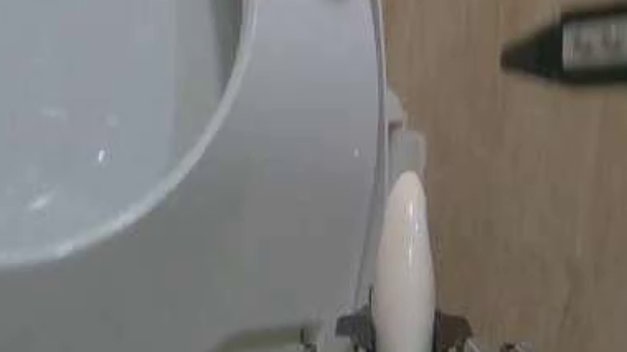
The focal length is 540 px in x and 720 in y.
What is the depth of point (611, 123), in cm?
50.6
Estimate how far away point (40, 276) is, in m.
0.201
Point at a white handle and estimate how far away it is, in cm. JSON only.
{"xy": [405, 283], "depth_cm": 18.3}
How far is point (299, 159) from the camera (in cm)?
27.5
